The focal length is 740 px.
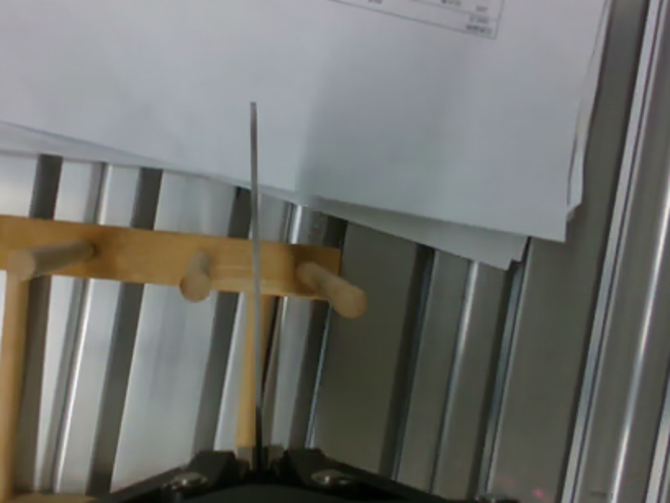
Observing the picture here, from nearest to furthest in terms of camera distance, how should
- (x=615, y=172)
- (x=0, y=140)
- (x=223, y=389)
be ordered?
(x=0, y=140), (x=223, y=389), (x=615, y=172)

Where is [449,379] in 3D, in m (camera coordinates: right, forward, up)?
(0.048, 0.318, -0.054)

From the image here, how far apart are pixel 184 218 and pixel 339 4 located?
10.5 centimetres

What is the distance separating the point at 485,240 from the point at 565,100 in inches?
2.54

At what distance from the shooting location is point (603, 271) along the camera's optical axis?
0.327m

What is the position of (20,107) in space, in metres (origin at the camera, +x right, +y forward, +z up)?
(-0.117, 0.269, 0.054)

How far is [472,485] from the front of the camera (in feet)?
1.055

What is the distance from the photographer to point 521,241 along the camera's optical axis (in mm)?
317

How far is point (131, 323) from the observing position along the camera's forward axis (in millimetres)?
294

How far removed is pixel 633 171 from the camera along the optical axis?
0.327 meters

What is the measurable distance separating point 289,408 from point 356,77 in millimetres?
138

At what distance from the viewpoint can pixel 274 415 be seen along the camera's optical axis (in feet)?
1.005

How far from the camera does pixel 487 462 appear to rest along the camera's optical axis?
0.322 metres

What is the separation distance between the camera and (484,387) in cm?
32.1

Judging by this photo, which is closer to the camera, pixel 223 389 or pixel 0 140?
pixel 0 140

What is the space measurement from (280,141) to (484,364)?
0.418 feet

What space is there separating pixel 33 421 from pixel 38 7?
16.2 cm

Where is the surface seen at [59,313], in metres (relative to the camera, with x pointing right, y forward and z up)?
(-0.110, 0.289, -0.025)

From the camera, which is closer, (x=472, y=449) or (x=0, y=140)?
(x=0, y=140)

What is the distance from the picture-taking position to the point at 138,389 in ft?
0.969

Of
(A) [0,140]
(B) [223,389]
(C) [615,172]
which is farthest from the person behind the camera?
(C) [615,172]

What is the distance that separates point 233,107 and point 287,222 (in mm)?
51
